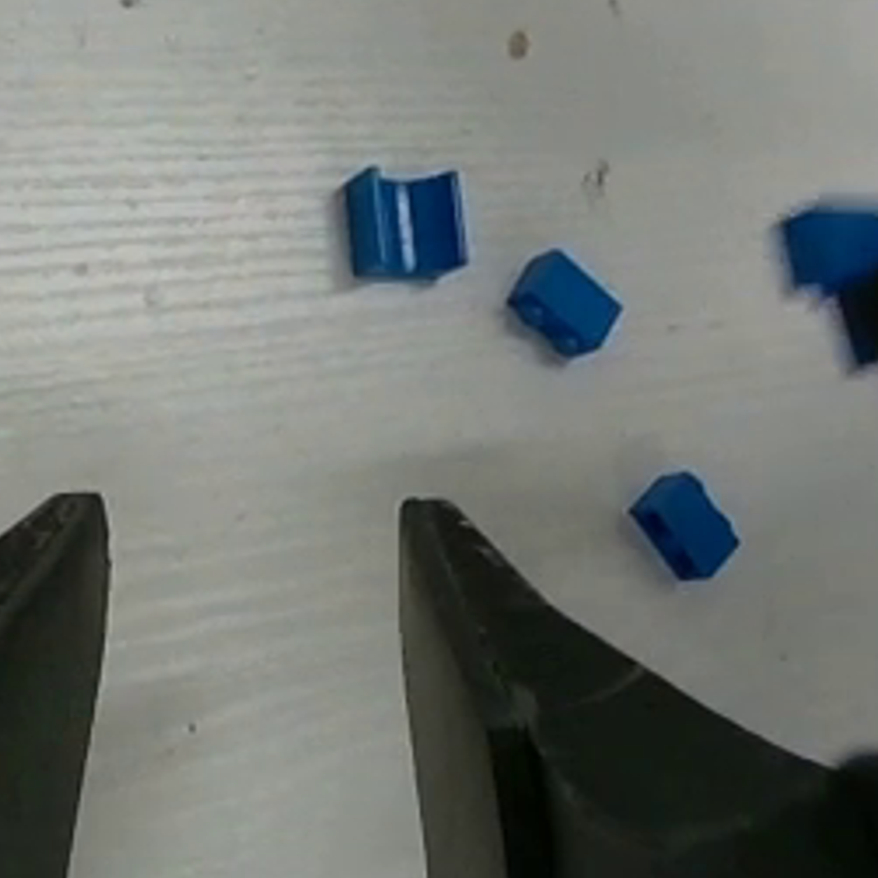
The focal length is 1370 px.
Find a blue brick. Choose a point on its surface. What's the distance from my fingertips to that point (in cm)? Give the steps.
Where the fingertips would meet: pixel (269, 522), depth ~ 14.9 cm
Blue brick: pixel (561, 302), depth ~ 22.3 cm
Forward = object depth - fingertip depth = 22.3 - 14.9 = 7.4 cm
Right of the fingertips ~ 4.5 cm
Down from the fingertips ~ -2.8 cm
Total distance = sqrt(forward**2 + right**2 + down**2) = sqrt(7.4**2 + 4.5**2 + (-2.8)**2) = 9.1 cm
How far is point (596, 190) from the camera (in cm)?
24.0
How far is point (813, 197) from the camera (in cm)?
26.2
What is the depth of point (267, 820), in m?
0.194
